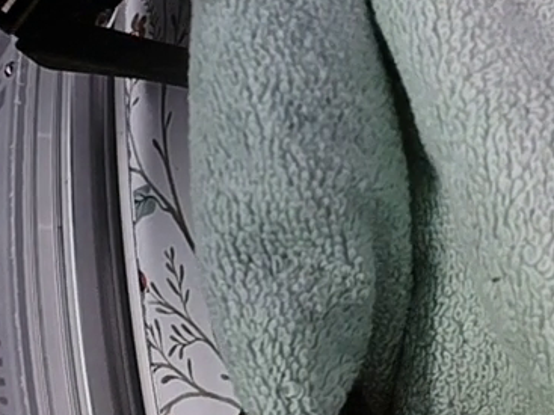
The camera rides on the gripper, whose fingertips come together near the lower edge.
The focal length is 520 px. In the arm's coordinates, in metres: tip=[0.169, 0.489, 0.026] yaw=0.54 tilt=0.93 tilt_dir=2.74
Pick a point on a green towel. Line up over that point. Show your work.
Green towel: at (486, 129)
Going straight down, the gripper lands at: (355, 391)
Offset right in the picture: about 0.042 m
Offset up in the picture: about 0.047 m
Picture right, in the arm's axes = (cos(yaw), sin(yaw)) = (cos(0.54), sin(0.54)) = (0.858, 0.514)
Picture up, in the arm's axes = (-sin(yaw), cos(yaw)) = (-0.514, 0.858)
Move = offset right * picture right + offset up * picture up = 0.042 * (0.858, 0.514) + 0.047 * (-0.514, 0.858) = (0.012, 0.062) m
New position = tip + move = (0.169, 0.489) + (0.012, 0.062) = (0.181, 0.551) m
Length of the move = sqrt(0.012^2 + 0.062^2) = 0.063 m
Lined up before moving (within 0.02 m)? 0.063 >= 0.02, so no
